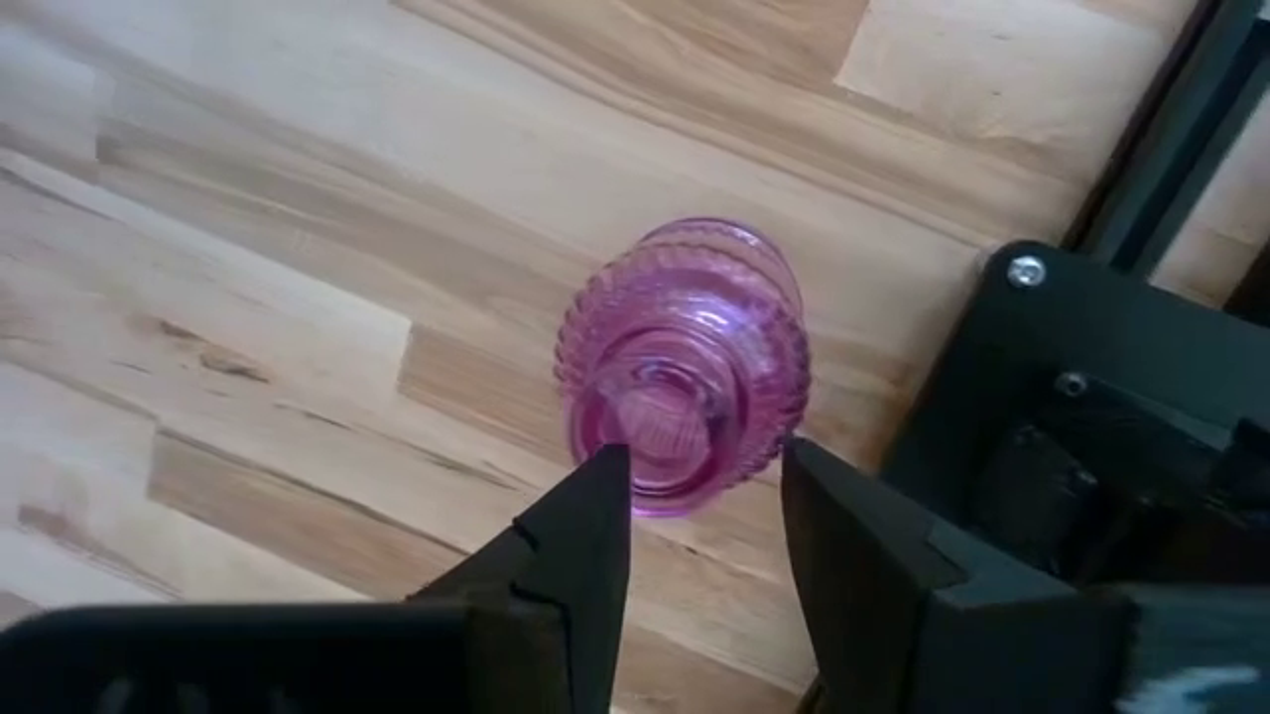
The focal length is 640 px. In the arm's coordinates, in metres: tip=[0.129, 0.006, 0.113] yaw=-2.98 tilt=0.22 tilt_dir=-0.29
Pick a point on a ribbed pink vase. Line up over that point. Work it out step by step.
Ribbed pink vase: at (683, 367)
Where the gripper would land: (717, 437)
Gap right in the image ≈ -0.007 m
Gap up in the image ≈ 0.013 m
Image right, in the arm's axes = (cos(yaw), sin(yaw)) = (cos(-2.98), sin(-2.98)) = (-0.987, -0.161)
Image up, in the arm's axes = (-sin(yaw), cos(yaw)) = (0.161, -0.987)
Move = gap right × image right + gap up × image up = -0.007 × (-0.987, -0.161) + 0.013 × (0.161, -0.987) = (0.009, -0.012) m
Goal = tip + move = (0.129, 0.006) + (0.009, -0.012) = (0.138, -0.006) m
Distance to move = √(0.009² + (-0.012)²) = 0.015 m
Lined up before moving (within 0.02 m)? 0.015 < 0.02, so yes
